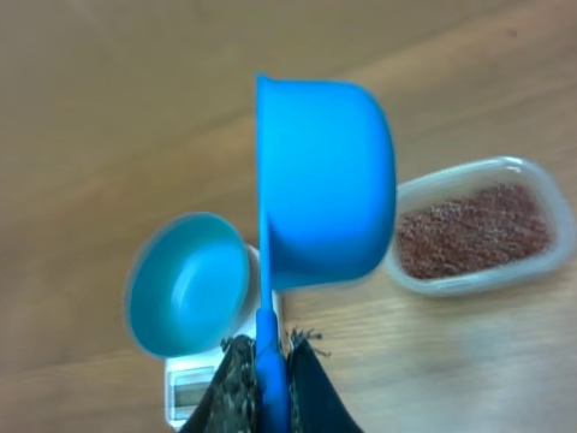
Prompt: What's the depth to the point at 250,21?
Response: About 0.535 metres.

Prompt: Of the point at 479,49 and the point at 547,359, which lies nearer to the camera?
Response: The point at 547,359.

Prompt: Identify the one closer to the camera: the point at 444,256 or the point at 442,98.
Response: The point at 444,256.

